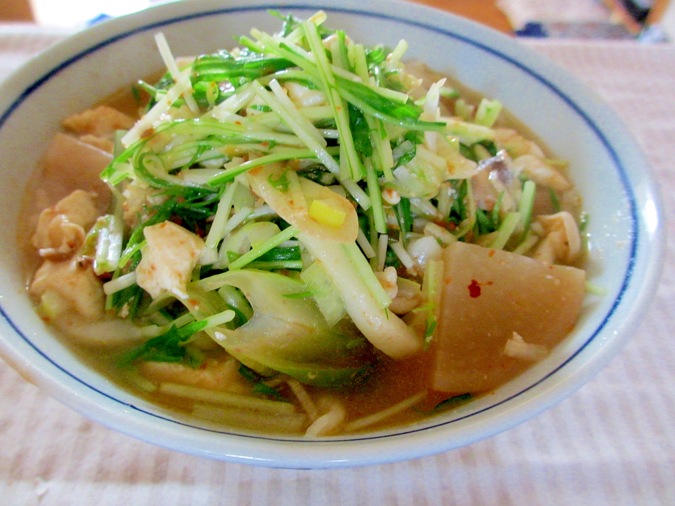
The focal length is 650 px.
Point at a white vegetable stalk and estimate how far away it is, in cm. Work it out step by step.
Location: (363, 300)
Edge pixels: (303, 232), (407, 356)
Apparent span = sqrt((407 - 303)**2 + (356 - 232)**2) = 162 px
Physical span ~ 4.0 cm
Distance = focal length * physical span / apparent span = 650 * 4.0 / 162 = 16.0 cm
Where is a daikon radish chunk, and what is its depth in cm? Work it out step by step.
Location: (498, 313)
Edge pixels: (430, 380), (560, 265)
Apparent span = sqrt((560 - 430)**2 + (380 - 265)**2) = 174 px
Physical span ~ 4.5 cm
Distance = focal length * physical span / apparent span = 650 * 4.5 / 174 = 16.8 cm
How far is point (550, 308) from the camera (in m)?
0.171
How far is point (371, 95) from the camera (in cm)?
16.0
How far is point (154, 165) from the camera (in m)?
0.170
